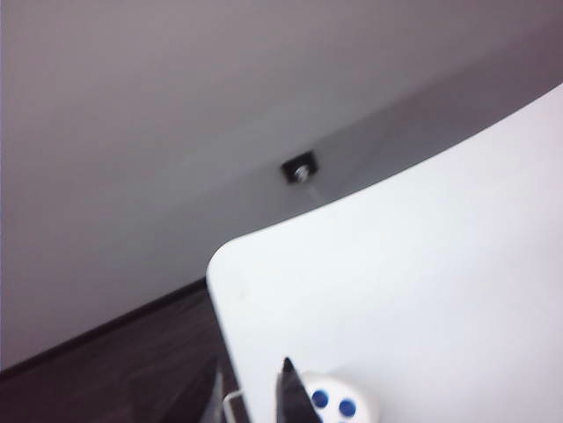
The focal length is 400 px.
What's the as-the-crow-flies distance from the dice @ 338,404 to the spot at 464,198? About 30.6 cm apart.
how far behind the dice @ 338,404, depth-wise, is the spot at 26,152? Looks like 36.8 cm.
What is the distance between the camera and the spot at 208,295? Looks like 134.3 cm.
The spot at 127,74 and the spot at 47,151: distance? Roughly 22.0 cm in a straight line.
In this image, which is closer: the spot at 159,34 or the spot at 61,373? The spot at 159,34 is closer.
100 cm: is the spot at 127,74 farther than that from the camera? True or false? False.
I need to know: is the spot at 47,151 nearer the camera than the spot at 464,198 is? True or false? False.
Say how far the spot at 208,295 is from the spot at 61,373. It's about 56.6 cm.
